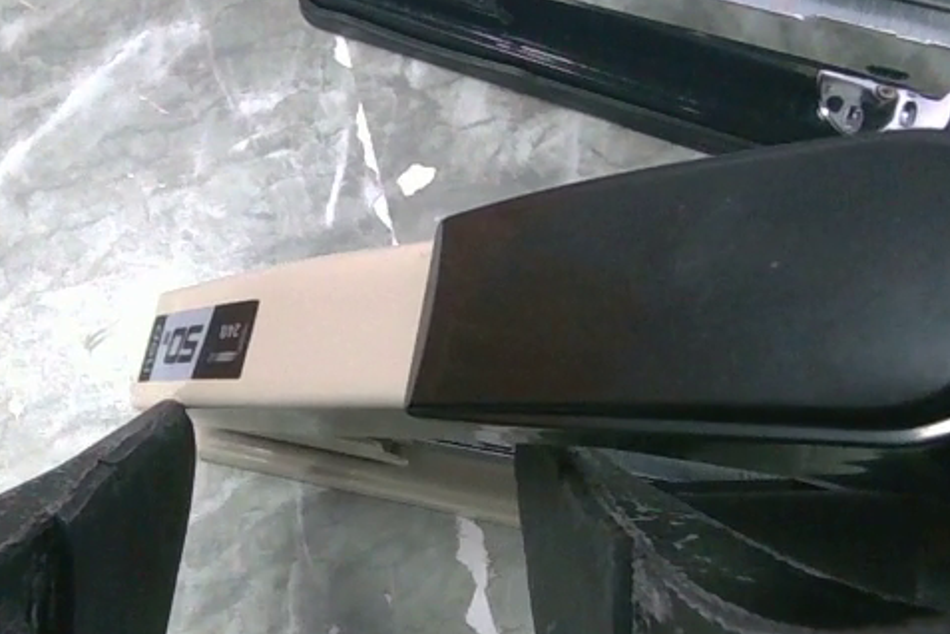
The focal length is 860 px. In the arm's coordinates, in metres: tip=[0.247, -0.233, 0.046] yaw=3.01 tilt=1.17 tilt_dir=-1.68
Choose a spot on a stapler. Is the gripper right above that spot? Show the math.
Stapler: pixel (729, 42)
Spot straight below the gripper: (354, 423)
Error right in the picture ≈ 0.076 m
Error up in the picture ≈ 0.083 m
Picture right, in the arm's axes = (cos(yaw), sin(yaw)) = (cos(3.01), sin(3.01)) = (-0.991, 0.131)
Picture up, in the arm's axes = (-sin(yaw), cos(yaw)) = (-0.131, -0.991)
Move = error right · picture right + error up · picture up = 0.076 · (-0.991, 0.131) + 0.083 · (-0.131, -0.991) = (-0.086, -0.072) m
New position = tip + move = (0.247, -0.233) + (-0.086, -0.072) = (0.161, -0.305) m
Distance to move = √((-0.086)² + (-0.072)²) = 0.112 m
Lined up (within 0.02 m)? 0.112 ≥ 0.02, so no
